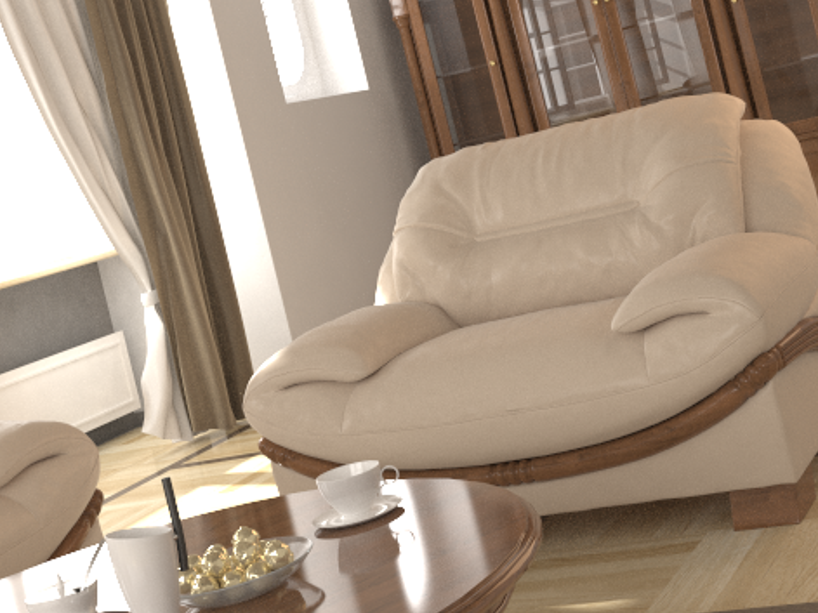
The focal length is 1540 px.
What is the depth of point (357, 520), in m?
2.466
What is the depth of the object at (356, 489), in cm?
246.8
